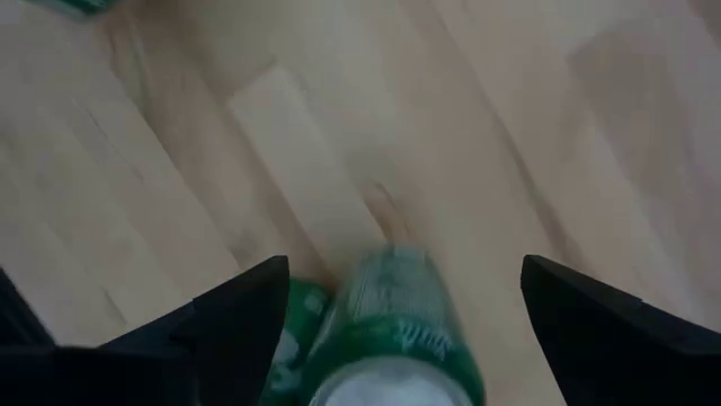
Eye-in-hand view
Given the point at (408, 117) and the point at (386, 382), return the one closer to the camera.
Answer: That's the point at (386, 382).
Can you tell how far the point at (110, 184) is from the camera? Use centimeters. A rough figure will do.
Answer: 24 cm from the camera.
depth from camera for the point at (461, 277)
Use centimeters. A rough figure will do.
Answer: Approximately 23 cm.
What is the distance between the camera and the point at (542, 377)? Use centimeters. A rough figure will do.
Answer: 24 cm or so.
From the camera, how far is the point at (450, 90)? Use centimeters. A rough figure will do.
Answer: It's about 21 cm away.
I'd like to know the distance between the point at (461, 277) and the point at (450, 90). Use centimeters. A rough figure will do.
Answer: That's roughly 11 cm.
